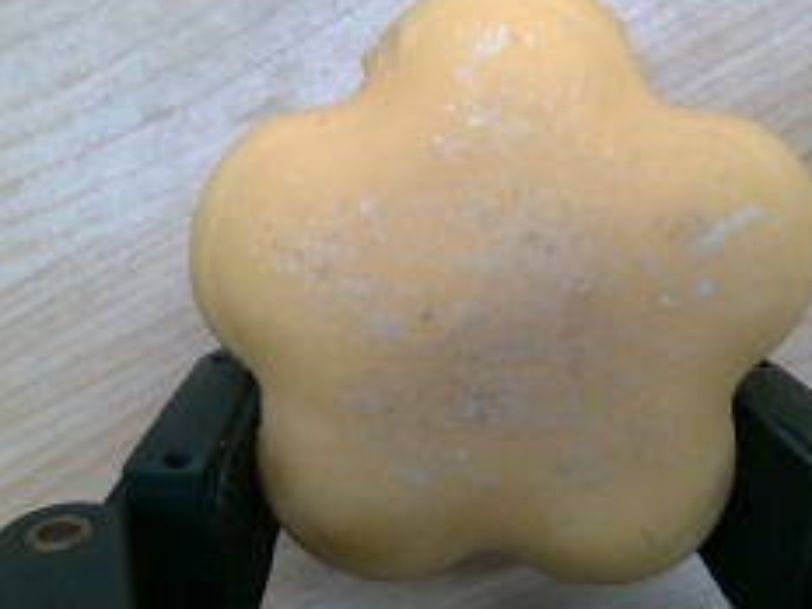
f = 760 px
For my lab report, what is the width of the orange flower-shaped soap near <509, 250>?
around 5.9 cm
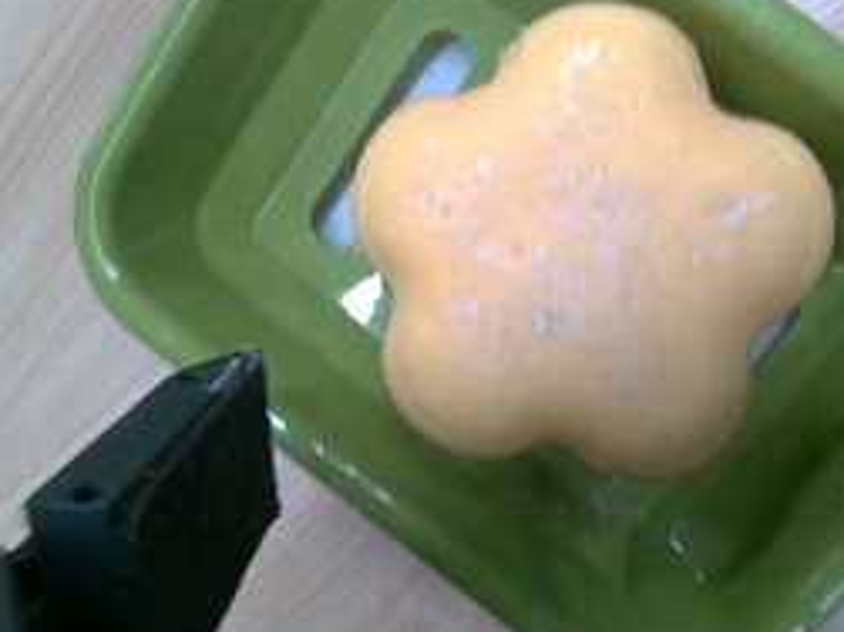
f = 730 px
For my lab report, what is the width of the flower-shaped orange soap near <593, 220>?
around 5.2 cm
